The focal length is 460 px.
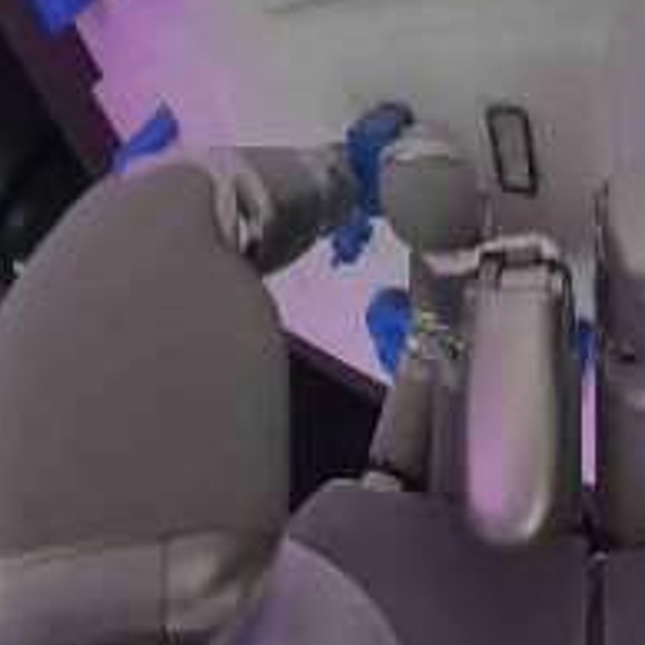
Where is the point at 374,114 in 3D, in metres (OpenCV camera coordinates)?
(0.015, -0.048, 0.124)

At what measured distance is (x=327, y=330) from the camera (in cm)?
32.8

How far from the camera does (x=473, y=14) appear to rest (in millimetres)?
93

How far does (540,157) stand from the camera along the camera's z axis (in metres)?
0.104

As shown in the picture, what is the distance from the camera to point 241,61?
164mm

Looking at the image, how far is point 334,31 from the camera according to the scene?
0.408 feet

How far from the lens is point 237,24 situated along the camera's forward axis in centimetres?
15.1

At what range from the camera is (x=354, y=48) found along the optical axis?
0.402 feet

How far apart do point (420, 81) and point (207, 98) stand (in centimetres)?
12.2

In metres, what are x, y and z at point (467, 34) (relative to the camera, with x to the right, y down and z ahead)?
(0.035, -0.055, 0.096)

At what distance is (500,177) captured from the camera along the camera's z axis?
11.6 centimetres

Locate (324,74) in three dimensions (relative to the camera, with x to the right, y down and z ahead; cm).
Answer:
(0.0, -6.4, 13.8)

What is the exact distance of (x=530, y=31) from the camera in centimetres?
8.5
